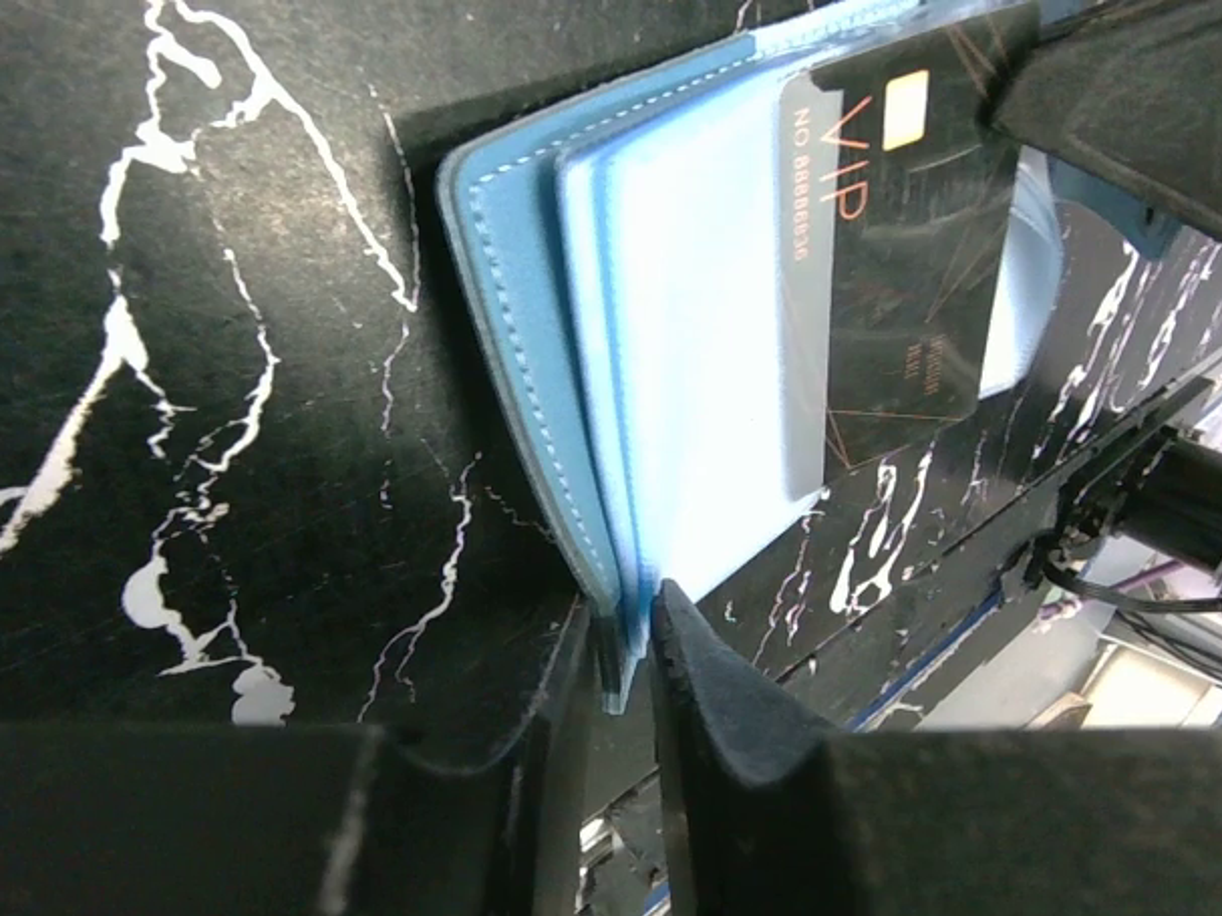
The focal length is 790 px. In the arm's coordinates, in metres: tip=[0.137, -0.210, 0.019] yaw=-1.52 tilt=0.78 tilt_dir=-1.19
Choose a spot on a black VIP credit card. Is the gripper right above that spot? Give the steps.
Black VIP credit card: pixel (896, 182)
Where the gripper would land: (599, 572)
Offset right in the image ~ 0.055 m
Offset up in the image ~ 0.066 m
Image right, in the arm's axes = (cos(yaw), sin(yaw)) = (cos(-1.52), sin(-1.52)) = (0.051, -0.999)
Image up, in the arm's axes = (-sin(yaw), cos(yaw)) = (0.999, 0.051)
Move = offset right * image right + offset up * image up = 0.055 * (0.051, -0.999) + 0.066 * (0.999, 0.051) = (0.069, -0.052) m
Goal = tip + move = (0.137, -0.210) + (0.069, -0.052) = (0.206, -0.262) m
Distance to move = sqrt(0.069**2 + (-0.052)**2) = 0.086 m
Lined up (within 0.02 m)? 0.086 >= 0.02, so no
